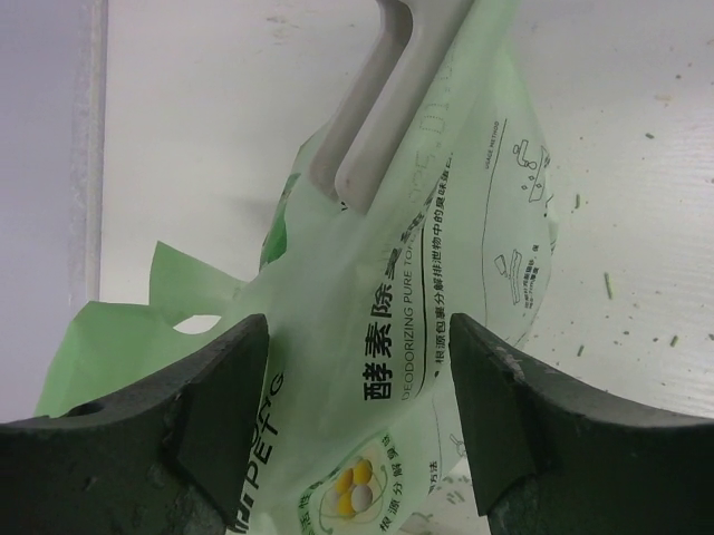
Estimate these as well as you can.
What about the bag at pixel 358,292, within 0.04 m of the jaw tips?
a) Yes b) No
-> a
